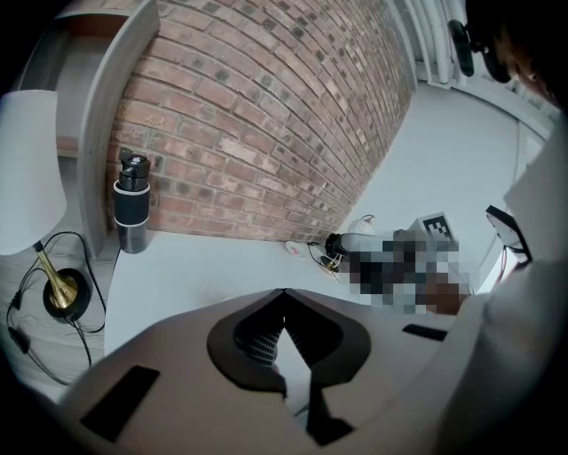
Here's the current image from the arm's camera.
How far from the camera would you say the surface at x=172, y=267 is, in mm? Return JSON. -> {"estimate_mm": 308}
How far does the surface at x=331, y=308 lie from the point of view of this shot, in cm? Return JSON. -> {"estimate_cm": 7.2}
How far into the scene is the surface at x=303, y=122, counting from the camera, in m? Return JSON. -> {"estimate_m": 0.427}
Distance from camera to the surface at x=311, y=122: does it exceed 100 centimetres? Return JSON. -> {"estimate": false}
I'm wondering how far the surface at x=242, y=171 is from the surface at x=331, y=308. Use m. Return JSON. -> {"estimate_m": 0.461}
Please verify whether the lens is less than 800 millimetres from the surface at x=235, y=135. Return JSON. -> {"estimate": true}
